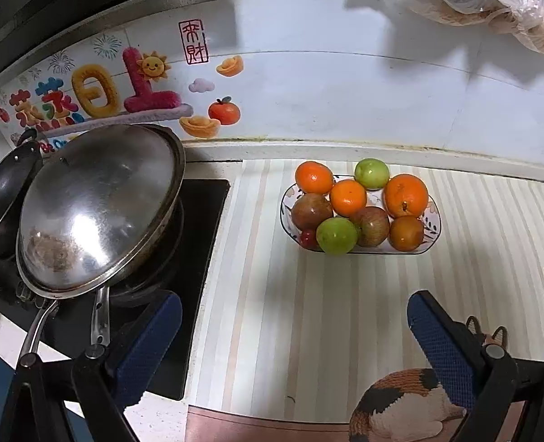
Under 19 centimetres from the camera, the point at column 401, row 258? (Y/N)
N
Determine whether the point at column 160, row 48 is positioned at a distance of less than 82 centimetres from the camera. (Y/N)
Y
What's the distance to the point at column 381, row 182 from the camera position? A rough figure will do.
43 centimetres
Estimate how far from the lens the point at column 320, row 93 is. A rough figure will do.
43 centimetres
